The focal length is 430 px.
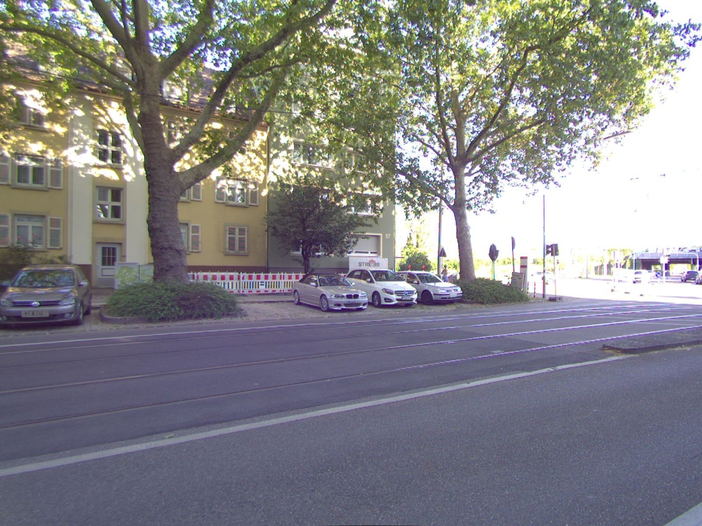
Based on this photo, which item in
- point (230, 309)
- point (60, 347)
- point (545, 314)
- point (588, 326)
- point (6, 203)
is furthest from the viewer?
point (6, 203)

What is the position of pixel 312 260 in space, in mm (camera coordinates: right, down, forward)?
(-2558, -169, 29502)

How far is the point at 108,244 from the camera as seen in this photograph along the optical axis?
24104 mm

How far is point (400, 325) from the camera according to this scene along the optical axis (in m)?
10.5

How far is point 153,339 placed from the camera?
8532 mm

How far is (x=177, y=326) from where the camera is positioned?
1061cm

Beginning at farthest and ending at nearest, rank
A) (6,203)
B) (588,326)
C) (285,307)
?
1. (6,203)
2. (285,307)
3. (588,326)

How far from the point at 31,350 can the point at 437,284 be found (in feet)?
47.6

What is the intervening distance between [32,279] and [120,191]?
12.3m

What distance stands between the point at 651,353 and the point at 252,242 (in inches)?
943

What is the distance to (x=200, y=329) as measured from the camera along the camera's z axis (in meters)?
9.92

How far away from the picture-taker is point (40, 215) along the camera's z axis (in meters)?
22.8

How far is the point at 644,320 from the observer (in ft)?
37.3

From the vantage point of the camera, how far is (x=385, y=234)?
32488 mm

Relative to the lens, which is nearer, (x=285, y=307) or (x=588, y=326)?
(x=588, y=326)

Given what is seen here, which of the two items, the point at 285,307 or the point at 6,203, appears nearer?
the point at 285,307

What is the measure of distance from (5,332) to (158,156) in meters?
6.42

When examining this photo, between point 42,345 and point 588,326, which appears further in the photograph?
point 588,326

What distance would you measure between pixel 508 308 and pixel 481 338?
7.41 m

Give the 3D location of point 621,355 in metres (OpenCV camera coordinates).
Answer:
(4.51, 1.48, 6.97)

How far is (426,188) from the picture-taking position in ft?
69.9

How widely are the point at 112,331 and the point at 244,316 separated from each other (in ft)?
14.3

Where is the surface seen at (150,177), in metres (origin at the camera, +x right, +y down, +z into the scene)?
(-6.45, -2.66, 14.35)
